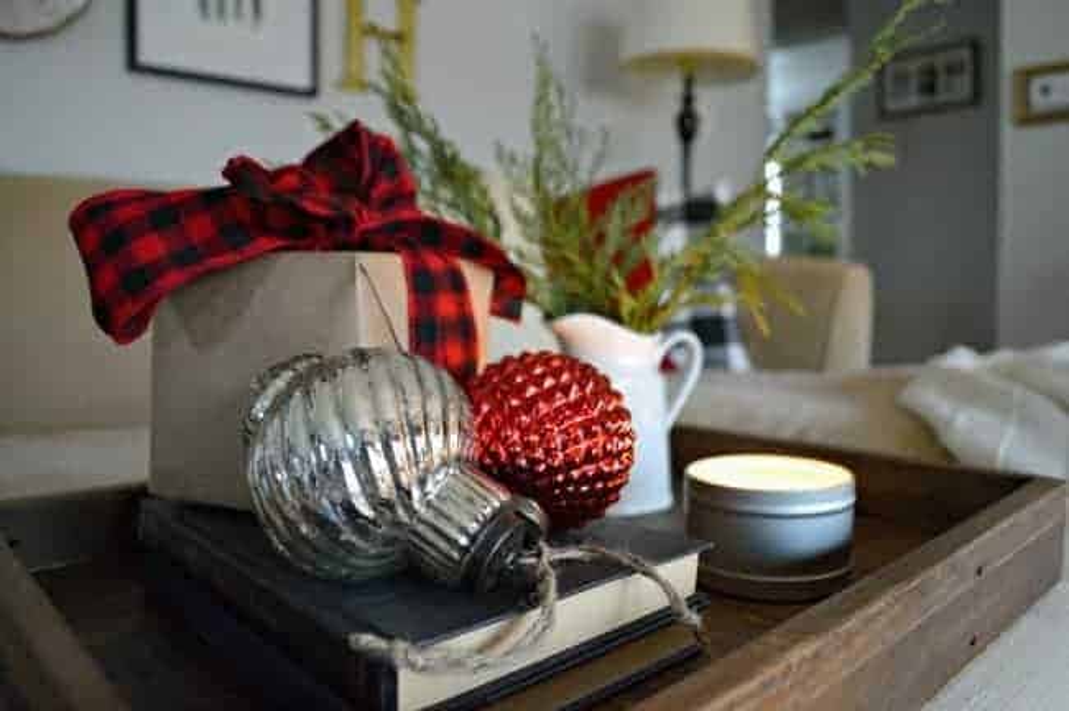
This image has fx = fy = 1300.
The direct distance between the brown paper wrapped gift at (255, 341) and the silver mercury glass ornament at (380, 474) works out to 14.4 centimetres.
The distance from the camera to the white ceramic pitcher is 76.9 centimetres.
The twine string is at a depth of 49.5 centimetres.
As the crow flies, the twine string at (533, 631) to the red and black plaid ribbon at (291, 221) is 25.1 centimetres.
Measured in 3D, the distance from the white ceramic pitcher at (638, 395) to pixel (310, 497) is 29.5 centimetres.
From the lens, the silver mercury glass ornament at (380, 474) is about 51.5 centimetres away.
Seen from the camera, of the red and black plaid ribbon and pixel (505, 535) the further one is the red and black plaid ribbon.
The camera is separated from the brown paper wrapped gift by 62.7 centimetres.
